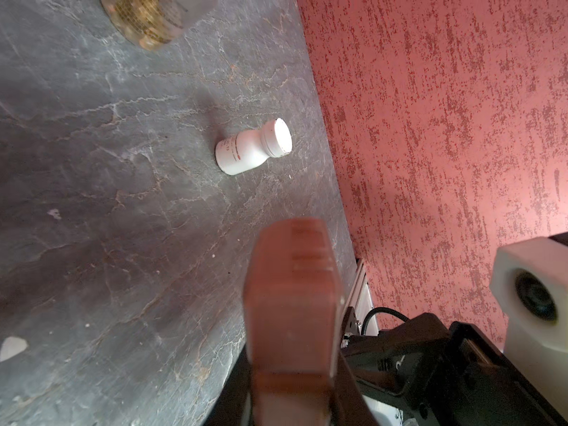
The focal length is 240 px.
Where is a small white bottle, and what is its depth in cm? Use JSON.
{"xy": [243, 151], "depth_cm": 22.8}
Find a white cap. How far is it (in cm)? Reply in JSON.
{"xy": [274, 130], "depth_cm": 21.2}
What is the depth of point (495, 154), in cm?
53.8
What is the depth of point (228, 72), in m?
0.29
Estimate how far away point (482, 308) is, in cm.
61.7
